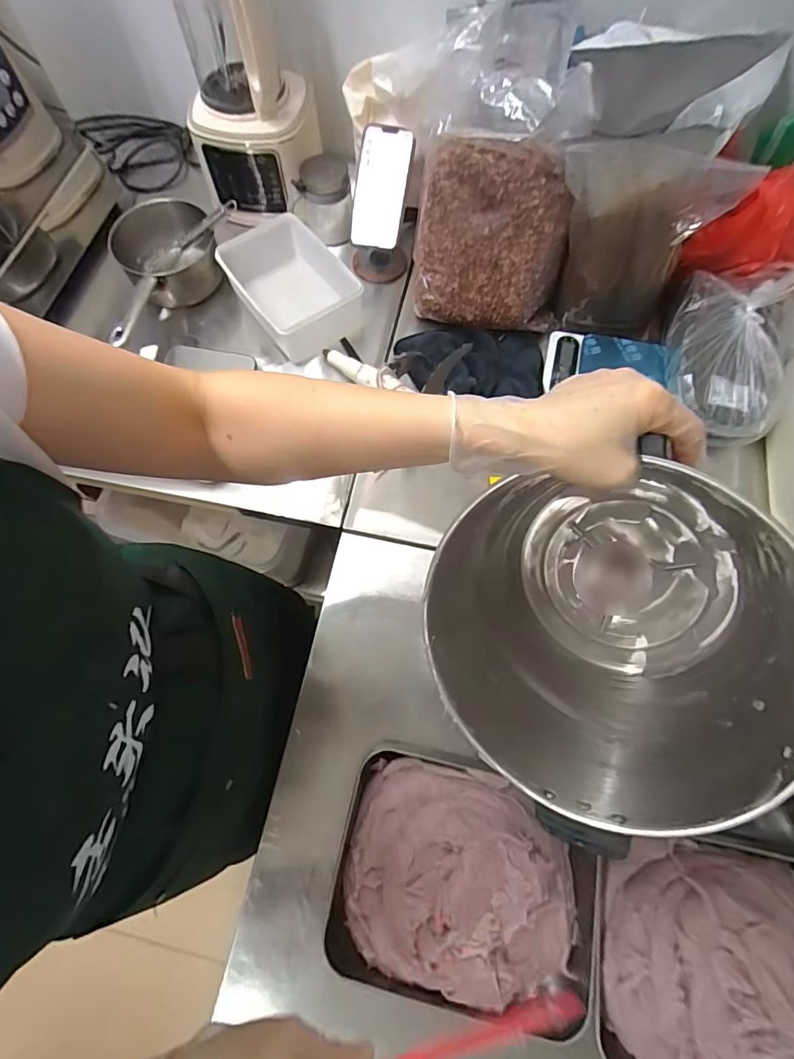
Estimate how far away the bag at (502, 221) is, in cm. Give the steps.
Endpoints: (492, 136), (492, 329)
Actual size: about 27.0 cm
Size in the image = 329 - 136 = 193 px
Focal length: about 480 px
Distance from the camera = focal length * actual size / size in the image = 480 * 27.0 / 193 = 67.2 cm
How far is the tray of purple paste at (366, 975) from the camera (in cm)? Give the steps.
Endpoints: (337, 862), (594, 931)
Actual size: about 26.1 cm
Size in the image = sqrt((594 - 337)^2 + (931 - 862)^2) = 266 px
Distance from the camera = focal length * actual size / size in the image = 480 * 26.1 / 266 = 47.1 cm
